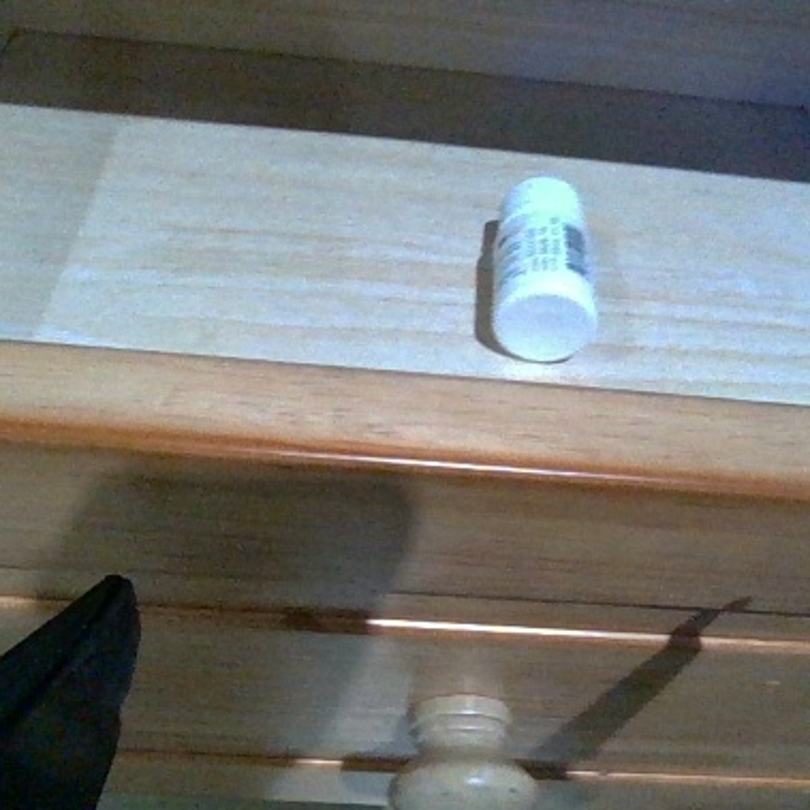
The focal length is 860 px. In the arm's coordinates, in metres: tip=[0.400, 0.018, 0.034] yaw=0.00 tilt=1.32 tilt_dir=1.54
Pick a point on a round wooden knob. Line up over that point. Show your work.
Round wooden knob: pixel (464, 761)
Where the gripper would land: (414, 798)
Gap right in the image: about 0.008 m
Gap up in the image: about 0.005 m
Image right, in the arm's axes = (cos(yaw), sin(yaw)) = (cos(0.00), sin(0.00)) = (1.000, 0.000)
Image up, in the arm's axes = (-sin(yaw), cos(yaw)) = (0.000, 1.000)
Move = gap right * image right + gap up * image up = 0.008 * (1.000, 0.000) + 0.005 * (0.000, 1.000) = (0.008, 0.005) m
New position = tip + move = (0.400, 0.018) + (0.008, 0.005) = (0.408, 0.023) m
Distance to move = sqrt(0.008^2 + 0.005^2) = 0.009 m
Already lined up (within 0.02 m)? 0.009 < 0.02, so yes
